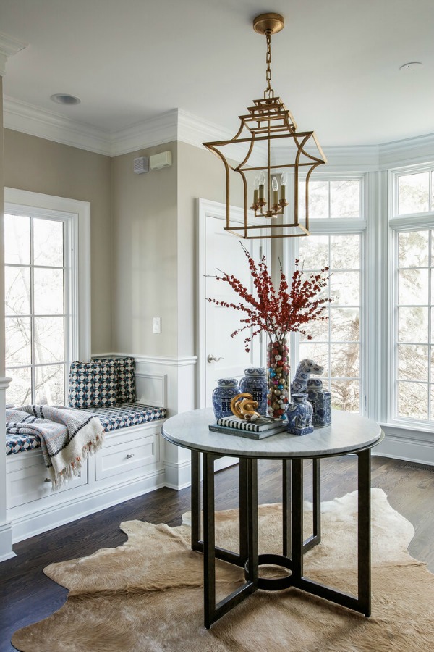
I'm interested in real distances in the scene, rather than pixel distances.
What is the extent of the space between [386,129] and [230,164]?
4.40ft

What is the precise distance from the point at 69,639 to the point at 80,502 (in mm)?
1315

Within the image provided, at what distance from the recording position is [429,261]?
14.8ft

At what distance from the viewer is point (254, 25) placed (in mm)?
2619

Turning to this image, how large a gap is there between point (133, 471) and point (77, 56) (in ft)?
8.94

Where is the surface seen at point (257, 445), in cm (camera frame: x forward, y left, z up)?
(199, -16, -46)

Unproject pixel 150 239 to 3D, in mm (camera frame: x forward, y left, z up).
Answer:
(4074, 528, 690)

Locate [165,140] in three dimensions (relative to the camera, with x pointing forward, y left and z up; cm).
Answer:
(394, 40, 142)

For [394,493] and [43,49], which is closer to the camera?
[43,49]

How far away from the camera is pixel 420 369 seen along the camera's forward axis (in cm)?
455

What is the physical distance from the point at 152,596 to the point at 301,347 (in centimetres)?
300

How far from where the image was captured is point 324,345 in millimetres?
4852

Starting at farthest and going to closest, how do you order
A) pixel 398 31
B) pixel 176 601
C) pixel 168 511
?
pixel 168 511, pixel 398 31, pixel 176 601

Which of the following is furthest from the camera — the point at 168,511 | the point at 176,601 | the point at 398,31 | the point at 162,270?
the point at 162,270

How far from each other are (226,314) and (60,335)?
4.49ft

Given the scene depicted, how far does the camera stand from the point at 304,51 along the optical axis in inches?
115

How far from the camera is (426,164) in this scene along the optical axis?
4.46 m

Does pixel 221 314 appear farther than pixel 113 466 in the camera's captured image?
Yes

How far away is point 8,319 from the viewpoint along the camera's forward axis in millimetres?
3717

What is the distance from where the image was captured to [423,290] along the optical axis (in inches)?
179

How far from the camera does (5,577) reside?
2.55m

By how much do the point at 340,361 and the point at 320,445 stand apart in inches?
116
